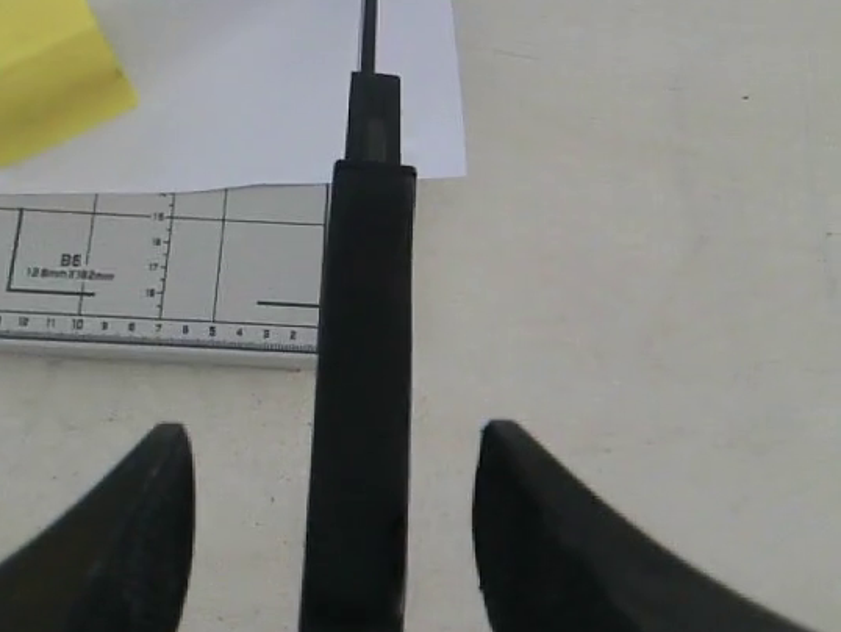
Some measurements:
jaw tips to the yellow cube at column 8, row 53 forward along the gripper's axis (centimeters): 16.0
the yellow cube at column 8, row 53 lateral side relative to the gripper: left
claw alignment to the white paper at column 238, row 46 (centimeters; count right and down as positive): -3.8, -4.7
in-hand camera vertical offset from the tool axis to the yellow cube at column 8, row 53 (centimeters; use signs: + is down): -5.0
